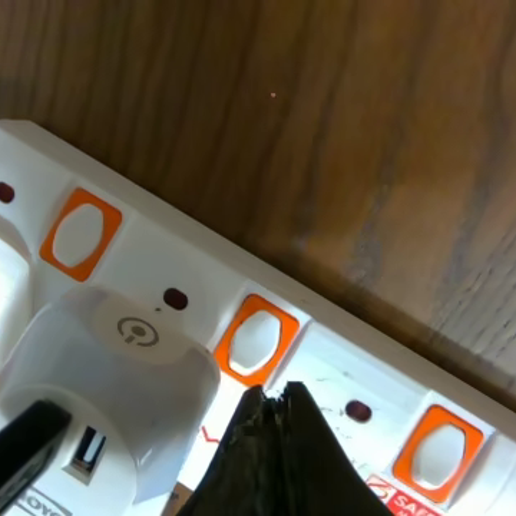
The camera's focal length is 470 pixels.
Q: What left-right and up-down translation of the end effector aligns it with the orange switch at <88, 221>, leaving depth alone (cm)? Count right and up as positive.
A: [-4.6, +2.8]
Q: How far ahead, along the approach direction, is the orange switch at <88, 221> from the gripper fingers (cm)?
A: 4.4
